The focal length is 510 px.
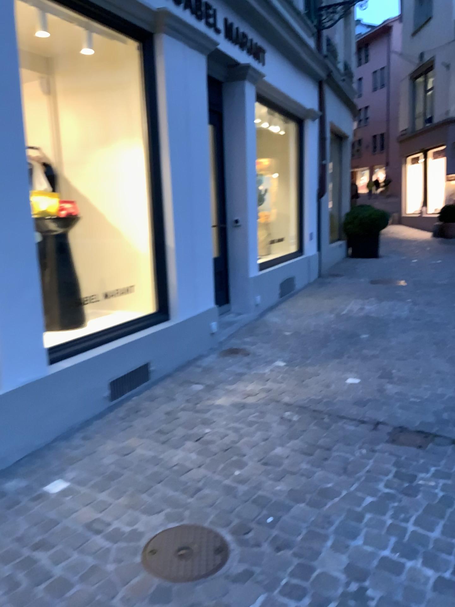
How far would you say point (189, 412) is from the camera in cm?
319

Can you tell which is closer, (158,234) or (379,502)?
(379,502)

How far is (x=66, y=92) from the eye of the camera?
13.8ft

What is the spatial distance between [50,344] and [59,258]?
76cm

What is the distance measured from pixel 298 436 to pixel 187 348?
155 cm

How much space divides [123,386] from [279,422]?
1.14 m

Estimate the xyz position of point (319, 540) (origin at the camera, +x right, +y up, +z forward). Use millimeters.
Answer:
(364, -950, 1981)

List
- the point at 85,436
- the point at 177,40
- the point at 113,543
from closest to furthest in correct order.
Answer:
the point at 113,543 < the point at 85,436 < the point at 177,40

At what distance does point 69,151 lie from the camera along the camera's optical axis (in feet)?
14.0

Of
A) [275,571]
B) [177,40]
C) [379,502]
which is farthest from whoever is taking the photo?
[177,40]

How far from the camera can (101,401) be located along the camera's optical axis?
3277 millimetres

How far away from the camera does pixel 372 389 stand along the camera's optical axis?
3.51m

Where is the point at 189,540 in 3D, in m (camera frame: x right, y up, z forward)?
(-0.15, -0.96, 2.00)

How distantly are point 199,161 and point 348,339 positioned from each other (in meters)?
2.09

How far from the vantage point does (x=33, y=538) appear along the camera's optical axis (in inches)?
80.0

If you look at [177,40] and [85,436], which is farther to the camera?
[177,40]

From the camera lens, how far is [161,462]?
2607 millimetres

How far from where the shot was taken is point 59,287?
141 inches

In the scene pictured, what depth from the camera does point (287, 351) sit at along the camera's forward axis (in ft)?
14.4

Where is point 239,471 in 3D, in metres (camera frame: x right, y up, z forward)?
(0.06, -0.86, 2.50)

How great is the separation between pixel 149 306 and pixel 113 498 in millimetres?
2122

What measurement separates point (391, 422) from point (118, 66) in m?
3.29

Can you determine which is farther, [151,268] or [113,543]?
[151,268]
